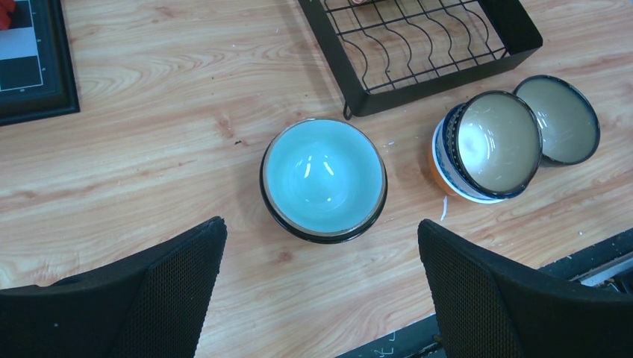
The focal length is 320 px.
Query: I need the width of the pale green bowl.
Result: 124 mm
